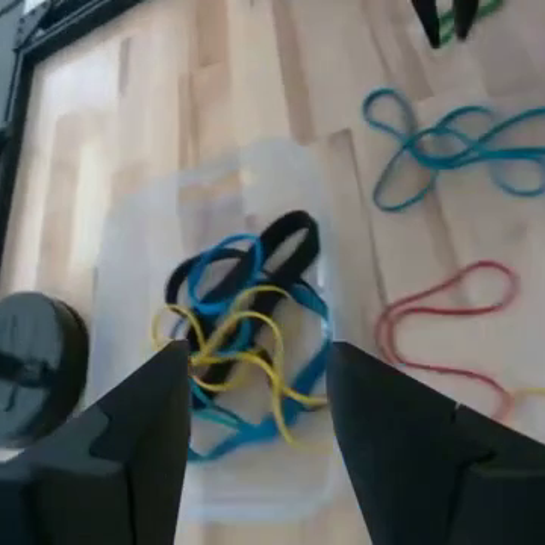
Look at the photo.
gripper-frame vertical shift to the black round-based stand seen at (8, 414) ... down: 16.7 centimeters
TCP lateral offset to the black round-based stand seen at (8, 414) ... left: 16.8 centimeters
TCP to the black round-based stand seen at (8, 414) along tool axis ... 21.4 centimeters
